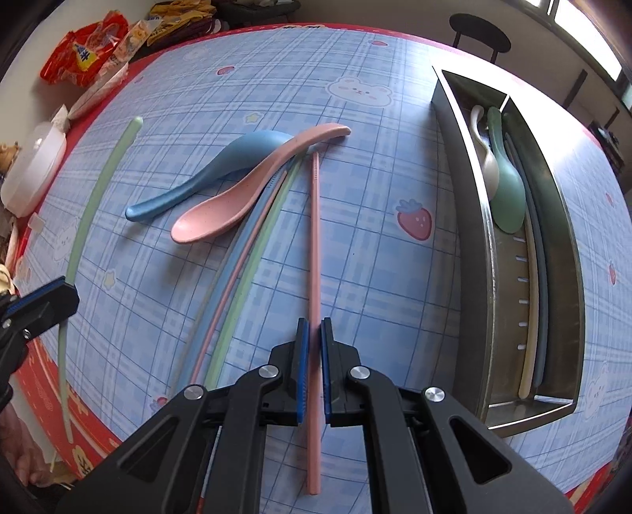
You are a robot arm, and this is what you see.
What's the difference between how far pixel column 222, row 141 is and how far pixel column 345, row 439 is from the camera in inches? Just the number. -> 2.9
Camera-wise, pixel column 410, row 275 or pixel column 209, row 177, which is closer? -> pixel column 410, row 275
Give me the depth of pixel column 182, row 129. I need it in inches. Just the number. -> 7.8
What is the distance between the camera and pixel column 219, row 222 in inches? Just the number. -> 5.5
